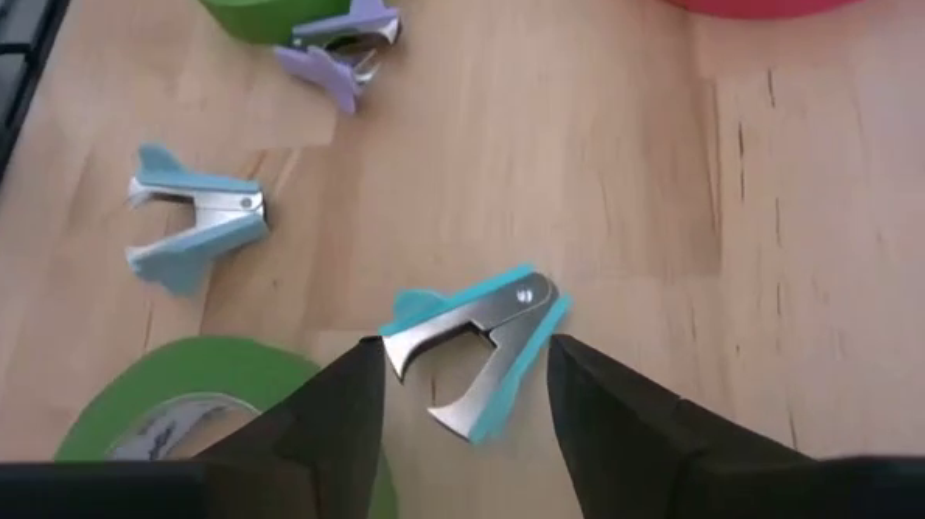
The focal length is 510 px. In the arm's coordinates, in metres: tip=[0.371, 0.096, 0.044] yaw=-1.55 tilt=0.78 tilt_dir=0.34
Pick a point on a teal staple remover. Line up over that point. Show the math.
Teal staple remover: pixel (513, 302)
Going straight down, the gripper lands at: (502, 385)
Offset right in the picture ≈ 0.006 m
Offset up in the picture ≈ 0.026 m
Picture right, in the arm's axes = (cos(yaw), sin(yaw)) = (cos(-1.55), sin(-1.55)) = (0.021, -1.000)
Picture up, in the arm's axes = (-sin(yaw), cos(yaw)) = (1.000, 0.021)
Move = offset right * picture right + offset up * picture up = 0.006 * (0.021, -1.000) + 0.026 * (1.000, 0.021) = (0.026, -0.005) m
New position = tip + move = (0.371, 0.096) + (0.026, -0.005) = (0.397, 0.091) m
Length of the move = sqrt(0.026^2 + (-0.005)^2) = 0.026 m
Lined up before moving (within 0.02 m)? 0.026 >= 0.02, so no
